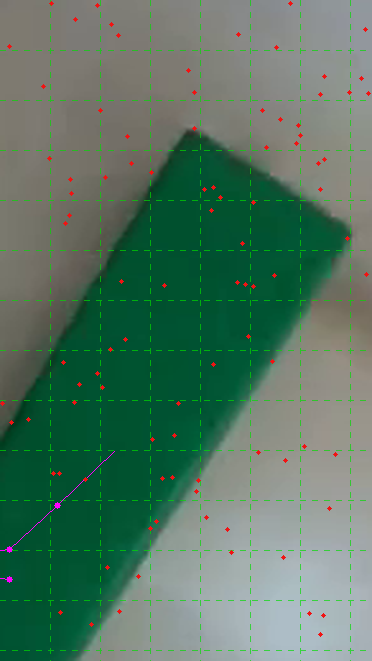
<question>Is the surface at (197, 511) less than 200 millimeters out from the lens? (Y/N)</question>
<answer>Y</answer>
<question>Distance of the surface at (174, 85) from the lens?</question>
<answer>Looks like 110 millimeters.</answer>
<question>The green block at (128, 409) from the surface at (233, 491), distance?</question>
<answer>My estimate is 22 millimeters.</answer>
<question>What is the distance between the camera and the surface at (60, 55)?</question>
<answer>110 millimeters.</answer>
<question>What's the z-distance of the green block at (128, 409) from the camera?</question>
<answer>Somewhere near 96 millimeters.</answer>
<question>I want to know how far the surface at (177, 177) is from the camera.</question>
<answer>The surface at (177, 177) sits about 97 millimeters away.</answer>
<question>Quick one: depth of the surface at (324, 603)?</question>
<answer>About 108 millimeters from the camera.</answer>
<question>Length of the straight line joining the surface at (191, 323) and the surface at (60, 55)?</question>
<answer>Estimated: 40 millimeters.</answer>
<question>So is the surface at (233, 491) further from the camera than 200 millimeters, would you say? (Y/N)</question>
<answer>N</answer>
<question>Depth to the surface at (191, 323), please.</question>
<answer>Somewhere near 96 millimeters.</answer>
